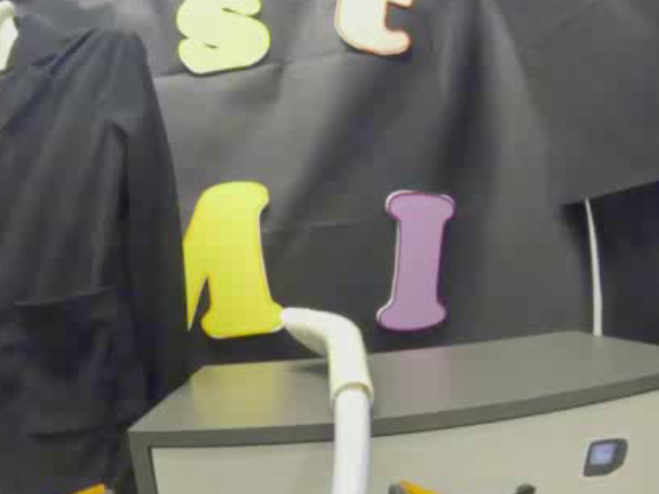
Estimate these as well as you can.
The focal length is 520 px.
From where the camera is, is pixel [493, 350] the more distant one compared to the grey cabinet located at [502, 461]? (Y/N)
Y
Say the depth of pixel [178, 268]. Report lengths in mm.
Estimated at 518 millimetres.
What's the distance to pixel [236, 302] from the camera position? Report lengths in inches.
I'd estimate 36.9 inches.
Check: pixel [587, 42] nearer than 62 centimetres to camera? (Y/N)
N
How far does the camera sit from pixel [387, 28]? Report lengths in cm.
Depth: 101.3 centimetres.
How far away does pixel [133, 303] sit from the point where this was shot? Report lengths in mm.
Roughly 465 millimetres from the viewpoint.
